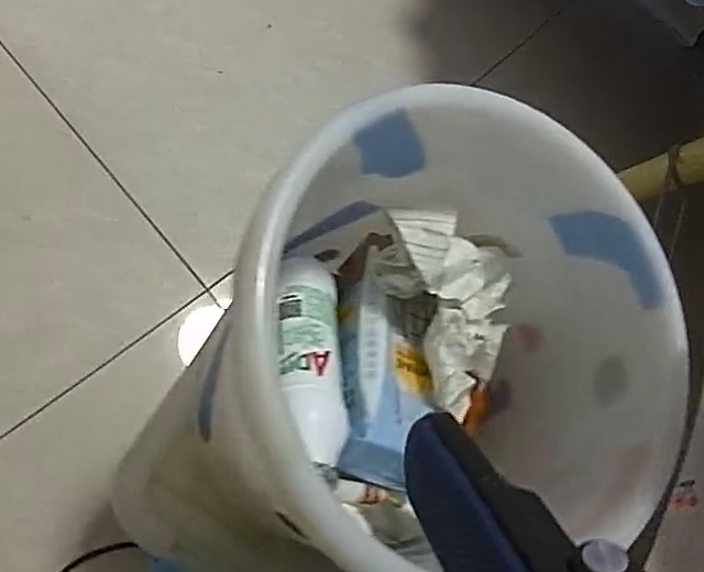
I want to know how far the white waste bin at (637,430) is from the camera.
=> 256 mm
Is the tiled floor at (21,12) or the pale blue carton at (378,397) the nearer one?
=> the pale blue carton
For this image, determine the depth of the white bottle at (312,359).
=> 284 mm
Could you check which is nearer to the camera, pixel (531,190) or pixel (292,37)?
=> pixel (531,190)
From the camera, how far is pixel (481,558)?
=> 90 mm
